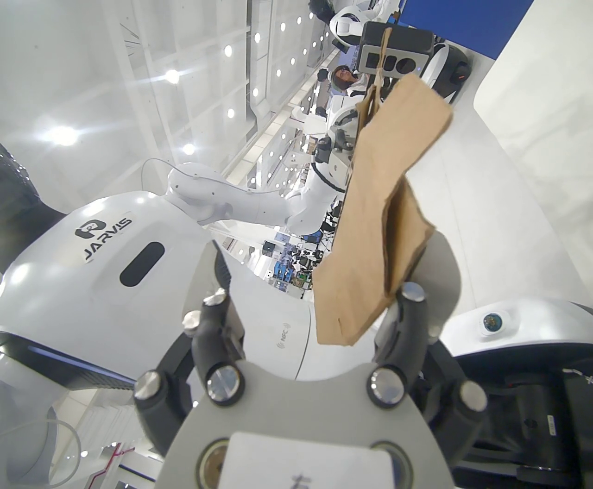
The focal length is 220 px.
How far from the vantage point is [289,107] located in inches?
270.30

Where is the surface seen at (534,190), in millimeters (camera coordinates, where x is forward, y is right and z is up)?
(275, 297, 57)

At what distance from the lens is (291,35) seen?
6000 mm

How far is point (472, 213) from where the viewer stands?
1.314 m

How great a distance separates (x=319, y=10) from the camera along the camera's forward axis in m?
1.800

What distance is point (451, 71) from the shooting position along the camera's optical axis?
1.902m

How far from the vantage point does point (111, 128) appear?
10.472 ft

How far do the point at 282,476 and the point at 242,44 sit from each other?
21.673ft

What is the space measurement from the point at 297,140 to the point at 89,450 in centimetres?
775.8

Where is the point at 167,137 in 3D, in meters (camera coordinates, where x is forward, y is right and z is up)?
(4.251, -2.725, 1.922)

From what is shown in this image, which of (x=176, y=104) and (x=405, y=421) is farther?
(x=176, y=104)

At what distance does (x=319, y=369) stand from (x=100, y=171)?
4.540 metres

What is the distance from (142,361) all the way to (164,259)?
0.132 metres

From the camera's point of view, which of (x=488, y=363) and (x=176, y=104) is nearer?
(x=488, y=363)

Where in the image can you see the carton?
[384,195]

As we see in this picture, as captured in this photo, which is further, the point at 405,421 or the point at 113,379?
the point at 113,379

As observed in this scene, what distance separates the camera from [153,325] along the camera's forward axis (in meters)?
0.273

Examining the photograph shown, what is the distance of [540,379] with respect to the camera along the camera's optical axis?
0.473m
